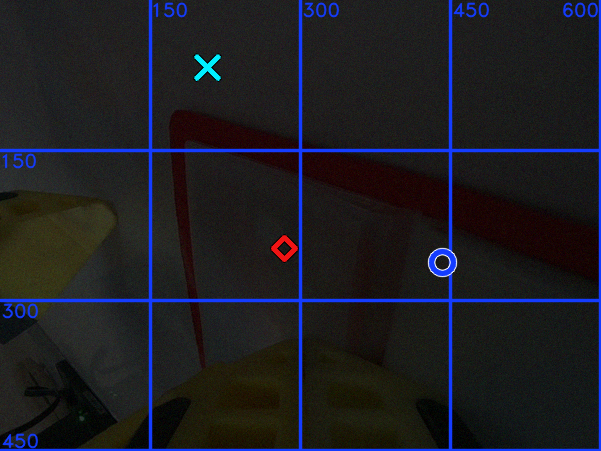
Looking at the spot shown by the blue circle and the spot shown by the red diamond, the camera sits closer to the spot shown by the blue circle.
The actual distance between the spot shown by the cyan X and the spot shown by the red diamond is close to 4.8cm.
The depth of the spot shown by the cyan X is 9.0cm.
